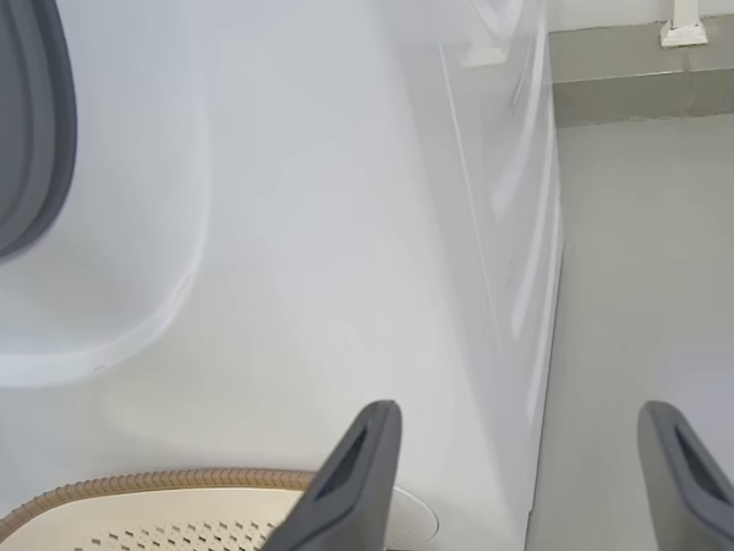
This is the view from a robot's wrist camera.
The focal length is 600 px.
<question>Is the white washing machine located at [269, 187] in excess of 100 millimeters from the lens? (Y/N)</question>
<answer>Y</answer>
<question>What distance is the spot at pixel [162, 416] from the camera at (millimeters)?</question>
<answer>408 millimeters, roughly.</answer>
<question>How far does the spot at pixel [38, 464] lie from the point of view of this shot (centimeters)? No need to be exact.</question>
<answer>Depth: 50 centimeters.</answer>
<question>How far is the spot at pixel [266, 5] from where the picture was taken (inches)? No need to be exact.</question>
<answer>Looks like 9 inches.</answer>
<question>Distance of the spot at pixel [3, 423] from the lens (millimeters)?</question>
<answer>Around 468 millimeters.</answer>
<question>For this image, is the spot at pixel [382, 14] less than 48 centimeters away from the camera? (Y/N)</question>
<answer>Y</answer>
